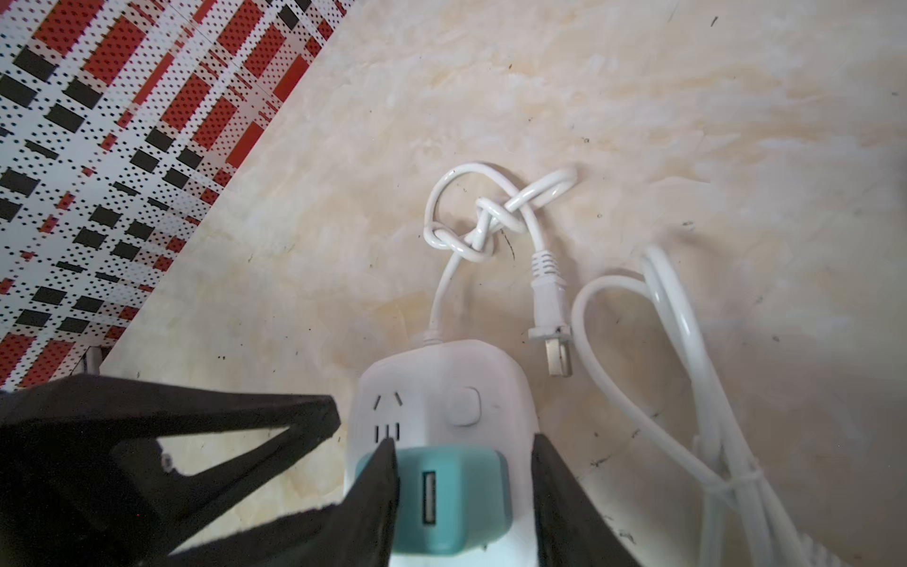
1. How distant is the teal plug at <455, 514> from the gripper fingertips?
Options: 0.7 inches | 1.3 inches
0.7 inches
